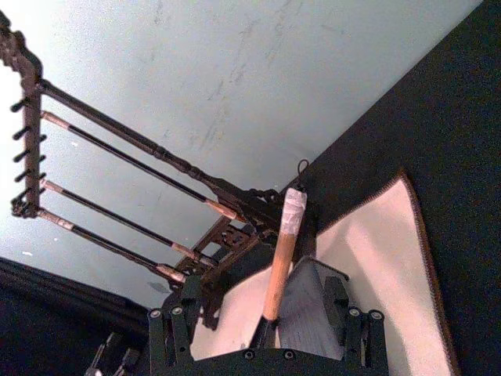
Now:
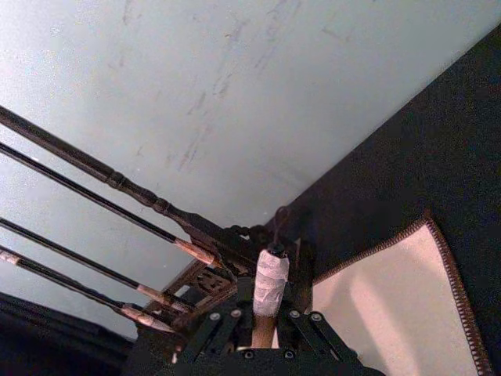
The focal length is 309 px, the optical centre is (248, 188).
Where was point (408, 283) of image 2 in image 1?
[386, 222]
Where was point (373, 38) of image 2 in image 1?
[363, 31]
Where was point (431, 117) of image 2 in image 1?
[411, 95]
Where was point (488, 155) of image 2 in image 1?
[447, 123]
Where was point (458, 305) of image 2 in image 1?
[418, 231]
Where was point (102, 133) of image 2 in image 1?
[133, 119]
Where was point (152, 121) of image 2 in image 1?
[177, 106]
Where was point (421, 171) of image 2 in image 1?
[401, 139]
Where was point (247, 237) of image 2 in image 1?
[262, 198]
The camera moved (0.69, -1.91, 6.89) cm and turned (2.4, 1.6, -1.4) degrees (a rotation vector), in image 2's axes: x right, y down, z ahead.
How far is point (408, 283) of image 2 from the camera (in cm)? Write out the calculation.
In image 1: (386, 222)
Lens distortion: small
Corrected for the turn = (386, 222) rotated by (-2.4, -1.6, 1.4) degrees = (376, 238)
Disparity in y = 238 − 283 = -45 px
Pixels from centre = 238 − 188 = 50 px
Depth = (focal length × move down − pixels from centre × move ahead) ÷ disparity = (309 × (-1.91) − 50 × 6.89) ÷ (-45) = (-590.19 − 344.5) ÷ (-45) = -934.69 ÷ (-45) = 20.8 cm
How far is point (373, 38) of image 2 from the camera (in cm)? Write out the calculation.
In image 1: (363, 31)
Lens distortion: small
Corrected for the turn = (363, 31) rotated by (-2.4, -1.6, 1.4) degrees = (355, 51)
Disparity in x = 355 − 373 = -18 px
Pixels from centre = 355 − 248 = 107 px
Depth = (focal length × move right − pixels from centre × move ahead) ÷ disparity = (309 × 0.69 − 107 × 6.89) ÷ (-18) = (213.21 − 737.23) ÷ (-18) = -524.02 ÷ (-18) = 29.1 cm
